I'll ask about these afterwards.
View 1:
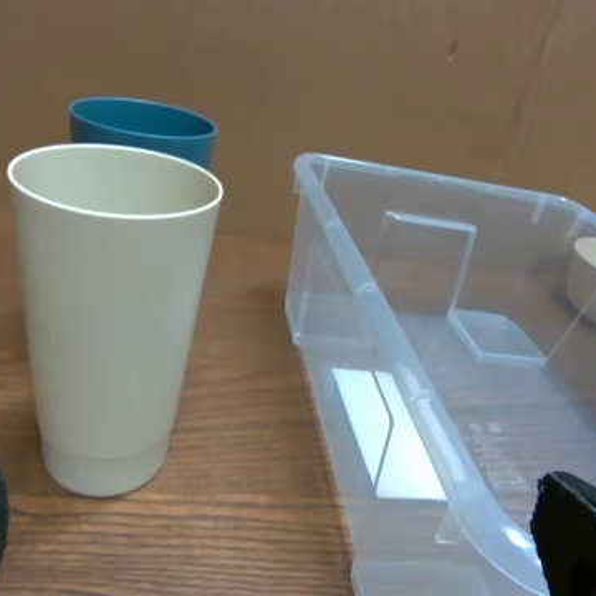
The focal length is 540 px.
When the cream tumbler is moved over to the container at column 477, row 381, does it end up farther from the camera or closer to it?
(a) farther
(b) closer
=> a
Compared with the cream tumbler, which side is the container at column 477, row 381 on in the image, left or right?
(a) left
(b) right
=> b
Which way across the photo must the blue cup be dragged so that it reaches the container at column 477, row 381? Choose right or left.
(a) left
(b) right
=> b
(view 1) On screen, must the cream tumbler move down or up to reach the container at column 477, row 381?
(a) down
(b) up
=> a
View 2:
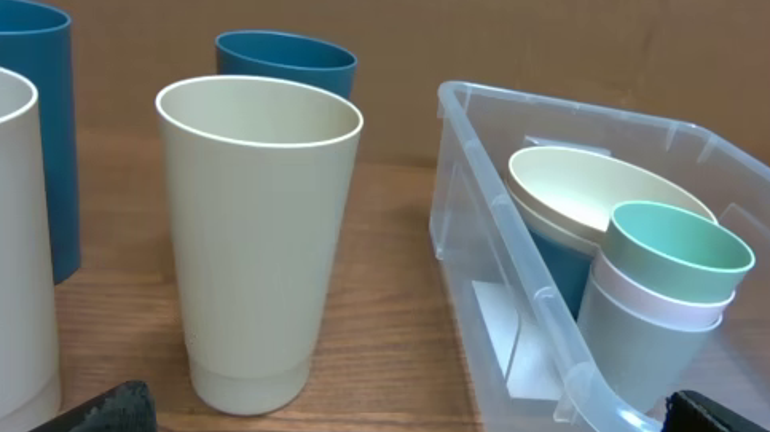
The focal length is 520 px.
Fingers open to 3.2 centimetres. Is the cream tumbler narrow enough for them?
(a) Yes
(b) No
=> b
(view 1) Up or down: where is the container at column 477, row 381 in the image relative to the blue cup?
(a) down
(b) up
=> a
